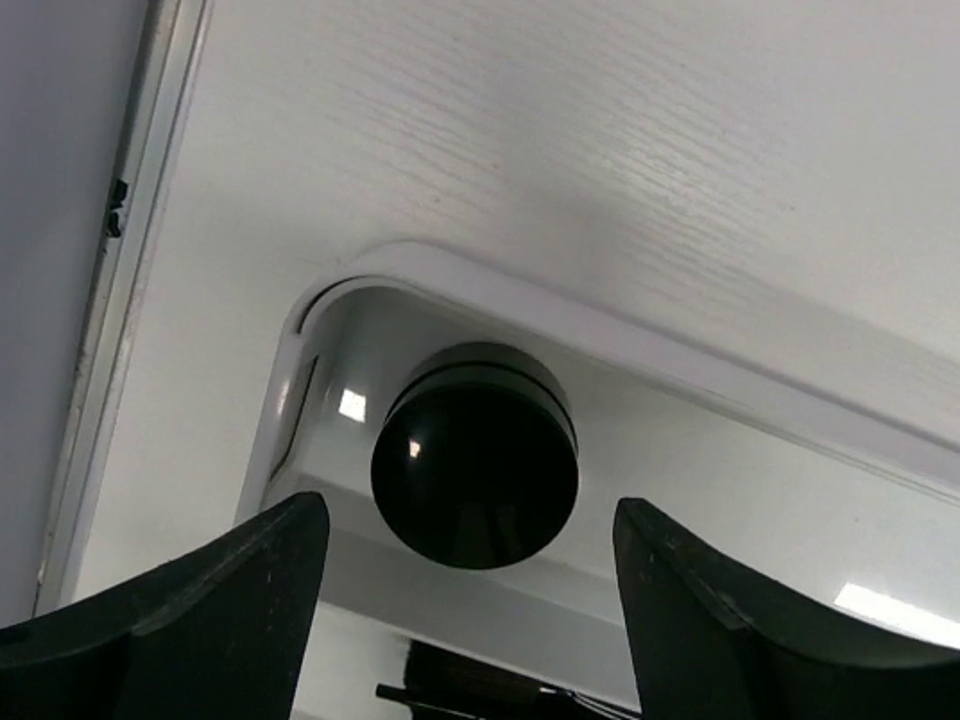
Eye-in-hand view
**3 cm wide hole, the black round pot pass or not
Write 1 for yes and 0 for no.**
0

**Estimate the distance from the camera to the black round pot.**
About 14.7 cm.

